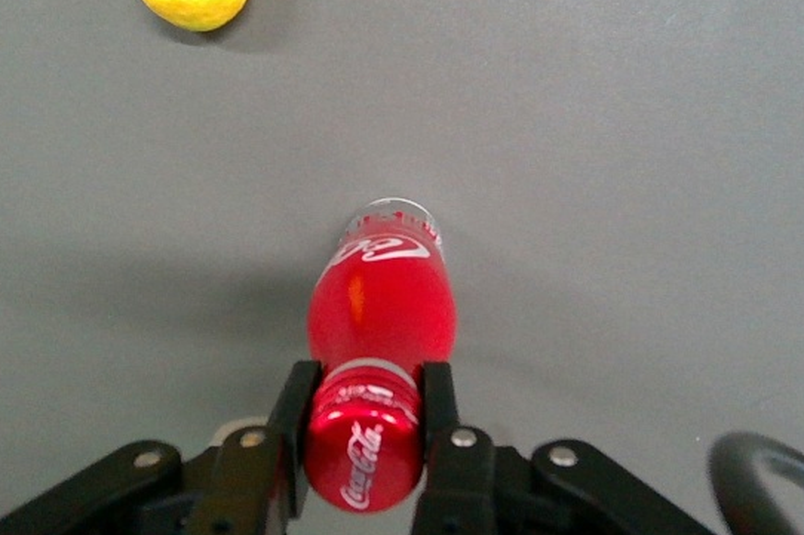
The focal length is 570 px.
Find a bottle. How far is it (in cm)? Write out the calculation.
Position in the image: (381, 316)
Opposite edges: (312, 354), (447, 357)
Size in pixels = √((447 - 312)² + (357 - 354)²) = 135 px
True size ≈ 3.6 cm
Depth = focal length × true size / size in pixels = 570 × 3.6 / 135 = 15.2 cm
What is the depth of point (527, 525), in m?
0.097
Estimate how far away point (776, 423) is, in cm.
31.8
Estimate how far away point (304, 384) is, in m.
0.136
